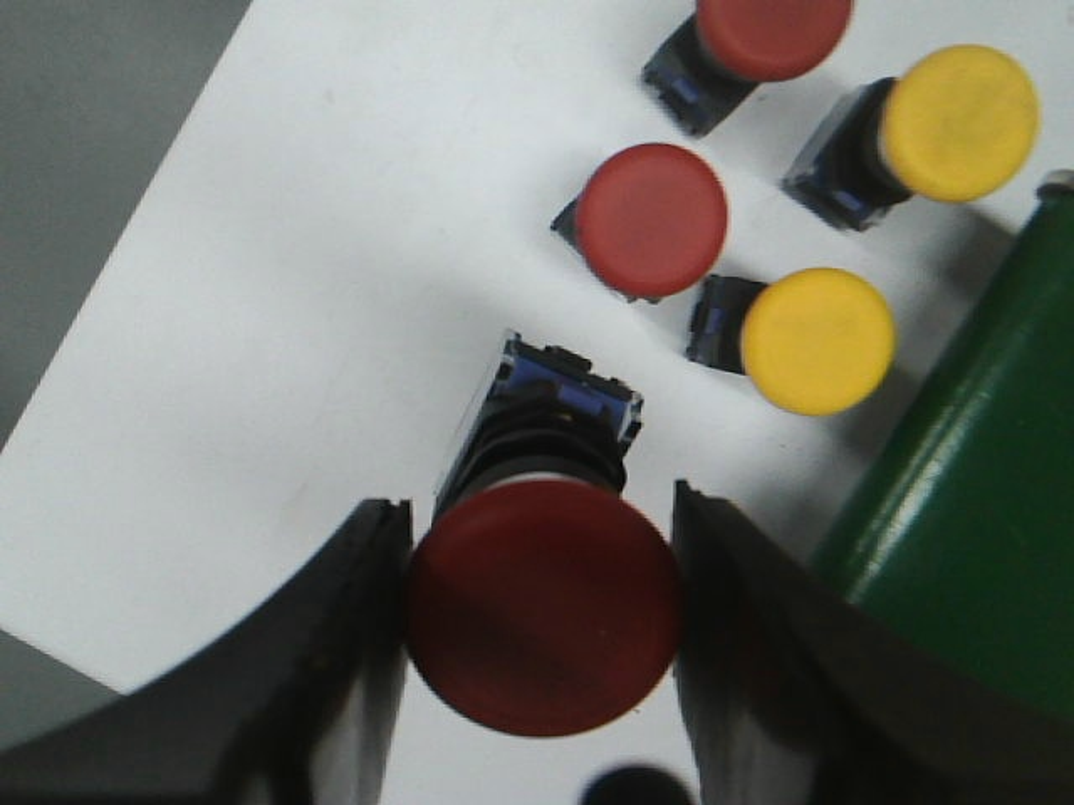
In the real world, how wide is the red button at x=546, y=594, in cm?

3.7 cm.

